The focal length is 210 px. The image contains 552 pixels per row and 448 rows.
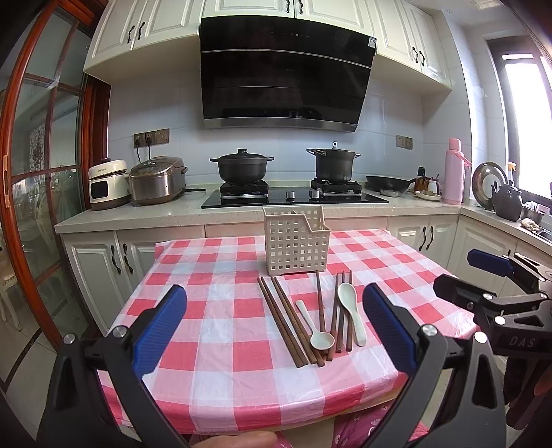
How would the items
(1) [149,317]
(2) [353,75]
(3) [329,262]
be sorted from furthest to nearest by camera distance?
(2) [353,75] → (3) [329,262] → (1) [149,317]

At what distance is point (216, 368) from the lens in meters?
0.240

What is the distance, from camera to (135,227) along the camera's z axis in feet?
2.173

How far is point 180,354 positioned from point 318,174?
3.153ft

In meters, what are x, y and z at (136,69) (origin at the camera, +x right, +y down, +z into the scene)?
(-0.902, -1.021, 0.867)

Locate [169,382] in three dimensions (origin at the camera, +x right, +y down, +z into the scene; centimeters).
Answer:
(-14.2, 21.0, 20.3)

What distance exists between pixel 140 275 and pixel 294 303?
0.690m

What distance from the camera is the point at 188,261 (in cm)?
55.9

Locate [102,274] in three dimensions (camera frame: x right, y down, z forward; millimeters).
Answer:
(-773, 211, 704)

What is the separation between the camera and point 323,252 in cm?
48.5

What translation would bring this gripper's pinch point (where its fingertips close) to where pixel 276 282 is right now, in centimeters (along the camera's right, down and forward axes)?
(0.3, 8.6, 32.8)

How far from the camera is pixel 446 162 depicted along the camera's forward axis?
90.9 cm

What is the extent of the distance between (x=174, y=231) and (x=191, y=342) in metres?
0.503

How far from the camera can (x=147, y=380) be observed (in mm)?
196

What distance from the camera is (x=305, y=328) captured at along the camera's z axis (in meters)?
0.322

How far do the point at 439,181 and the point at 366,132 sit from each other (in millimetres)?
640

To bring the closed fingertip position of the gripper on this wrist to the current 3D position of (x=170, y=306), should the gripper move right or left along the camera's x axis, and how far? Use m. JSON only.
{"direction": "left", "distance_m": 0.052}

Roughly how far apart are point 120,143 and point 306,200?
124.1 centimetres

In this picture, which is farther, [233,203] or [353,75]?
[353,75]

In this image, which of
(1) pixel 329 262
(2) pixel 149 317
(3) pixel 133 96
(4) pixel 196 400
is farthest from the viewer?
(3) pixel 133 96

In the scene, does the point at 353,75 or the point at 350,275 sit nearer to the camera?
the point at 350,275

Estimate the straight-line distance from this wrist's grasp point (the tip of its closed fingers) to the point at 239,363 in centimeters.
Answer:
20.7

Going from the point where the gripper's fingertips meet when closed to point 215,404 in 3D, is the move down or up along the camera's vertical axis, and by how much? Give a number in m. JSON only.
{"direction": "down", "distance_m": 0.182}

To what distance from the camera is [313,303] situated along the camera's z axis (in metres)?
0.387

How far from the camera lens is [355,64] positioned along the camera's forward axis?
83.0 centimetres

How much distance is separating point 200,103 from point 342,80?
2.716 feet
